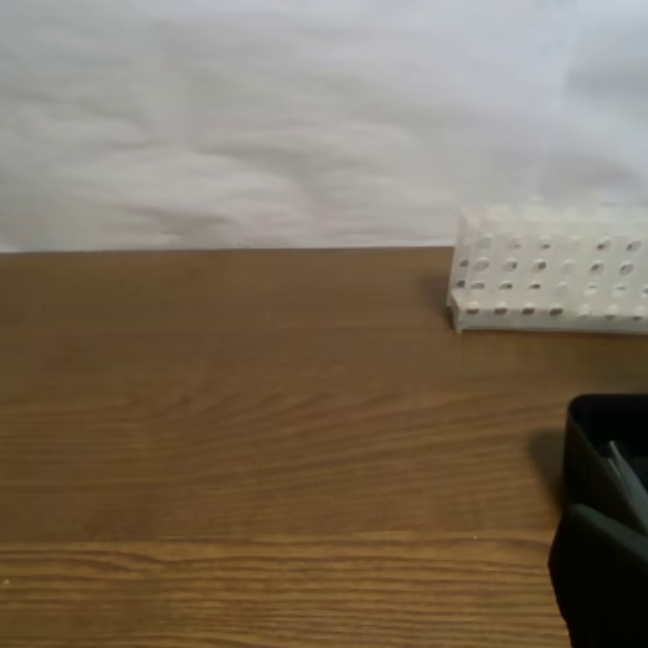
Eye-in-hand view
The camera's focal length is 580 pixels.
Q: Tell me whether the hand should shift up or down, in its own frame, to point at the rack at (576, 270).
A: down
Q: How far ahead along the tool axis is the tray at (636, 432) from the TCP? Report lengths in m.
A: 0.212 metres
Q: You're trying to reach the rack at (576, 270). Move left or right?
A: right
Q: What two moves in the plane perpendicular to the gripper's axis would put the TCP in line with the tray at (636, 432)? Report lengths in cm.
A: right: 21.3 centimetres; down: 13.3 centimetres
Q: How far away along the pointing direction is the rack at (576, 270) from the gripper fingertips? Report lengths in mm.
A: 359 millimetres
